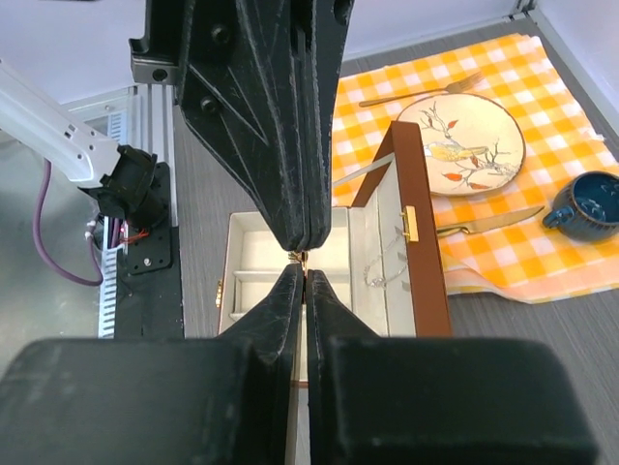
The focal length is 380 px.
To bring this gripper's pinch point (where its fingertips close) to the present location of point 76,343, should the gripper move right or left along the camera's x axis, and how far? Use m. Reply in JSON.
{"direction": "left", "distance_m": 0.019}

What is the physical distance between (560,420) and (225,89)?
0.14 meters

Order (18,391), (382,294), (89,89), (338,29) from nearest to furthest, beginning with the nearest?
(18,391) → (338,29) → (382,294) → (89,89)

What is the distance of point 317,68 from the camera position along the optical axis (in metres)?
0.13

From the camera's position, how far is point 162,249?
58.3cm

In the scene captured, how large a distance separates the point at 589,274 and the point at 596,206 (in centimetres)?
9.9

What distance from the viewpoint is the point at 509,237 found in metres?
0.53

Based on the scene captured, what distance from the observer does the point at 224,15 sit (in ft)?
0.43

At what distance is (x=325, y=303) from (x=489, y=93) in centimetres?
66.2

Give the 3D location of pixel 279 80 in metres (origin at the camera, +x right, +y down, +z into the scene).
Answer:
(-0.010, -0.048, 0.119)

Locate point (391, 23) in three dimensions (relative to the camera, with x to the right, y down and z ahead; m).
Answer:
(0.153, -0.397, 0.718)

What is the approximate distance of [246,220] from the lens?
0.55 metres

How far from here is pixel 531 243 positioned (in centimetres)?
51.6

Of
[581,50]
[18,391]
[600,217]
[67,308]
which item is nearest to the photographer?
[18,391]

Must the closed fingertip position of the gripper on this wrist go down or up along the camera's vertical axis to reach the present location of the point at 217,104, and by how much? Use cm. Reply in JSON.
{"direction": "up", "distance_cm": 7.1}

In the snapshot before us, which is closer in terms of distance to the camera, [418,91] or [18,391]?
[18,391]

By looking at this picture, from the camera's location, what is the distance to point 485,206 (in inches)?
21.63

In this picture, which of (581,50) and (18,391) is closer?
(18,391)

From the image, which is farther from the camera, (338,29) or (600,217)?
(600,217)

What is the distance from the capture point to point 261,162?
140 millimetres

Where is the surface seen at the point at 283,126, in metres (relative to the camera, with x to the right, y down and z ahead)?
(-0.009, -0.034, 0.122)

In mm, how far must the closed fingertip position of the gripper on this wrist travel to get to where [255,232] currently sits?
435

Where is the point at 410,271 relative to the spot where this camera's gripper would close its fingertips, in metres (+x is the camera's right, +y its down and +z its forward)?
(0.082, 0.014, 0.153)

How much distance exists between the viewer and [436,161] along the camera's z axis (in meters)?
0.59

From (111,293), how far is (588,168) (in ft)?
2.42

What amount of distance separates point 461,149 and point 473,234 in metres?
0.14

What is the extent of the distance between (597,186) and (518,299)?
0.623 ft
